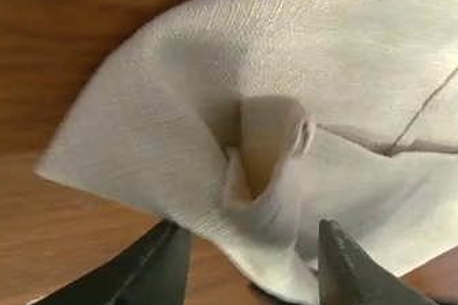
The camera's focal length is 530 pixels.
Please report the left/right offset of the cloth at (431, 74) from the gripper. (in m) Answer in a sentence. The arm's lateral step to align the jaws with the cloth is 0.062 meters right.
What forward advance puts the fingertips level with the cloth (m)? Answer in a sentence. Projected onto the approach axis, the distance from the fingertips to the cloth comes to 0.063 meters.
